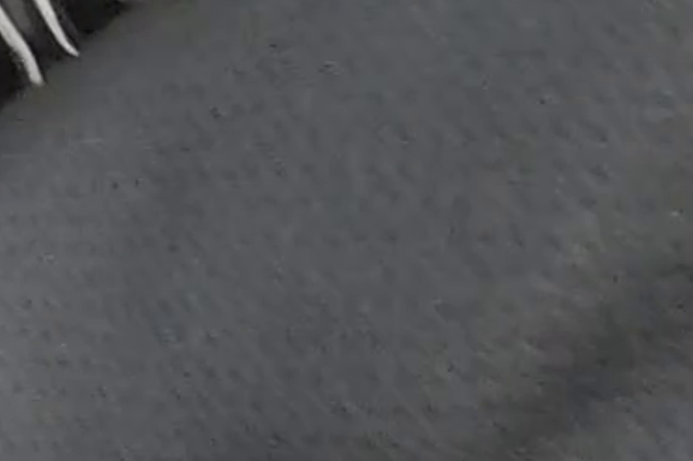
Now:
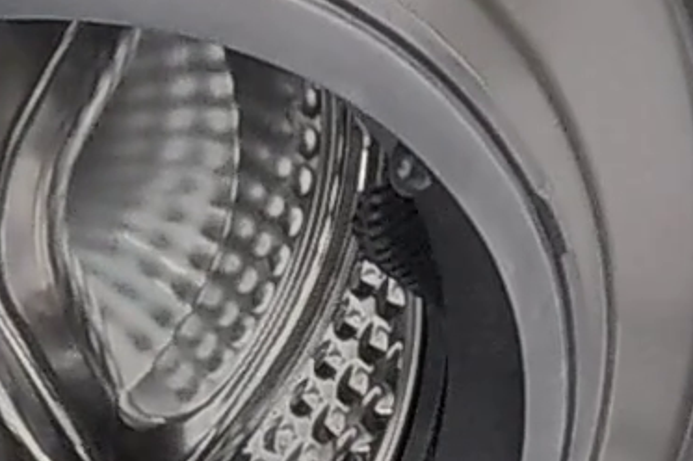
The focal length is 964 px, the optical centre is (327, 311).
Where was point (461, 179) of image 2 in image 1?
out of view
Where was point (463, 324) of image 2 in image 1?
out of view
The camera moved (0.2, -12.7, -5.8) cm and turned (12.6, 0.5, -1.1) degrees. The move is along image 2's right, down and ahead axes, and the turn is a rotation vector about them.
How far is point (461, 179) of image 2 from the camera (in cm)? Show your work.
In image 1: out of view, so can't triangulate
Depth by eye ≈ 21.6 cm
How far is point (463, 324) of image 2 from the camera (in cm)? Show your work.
In image 1: out of view, so can't triangulate
Depth by eye ≈ 28.3 cm
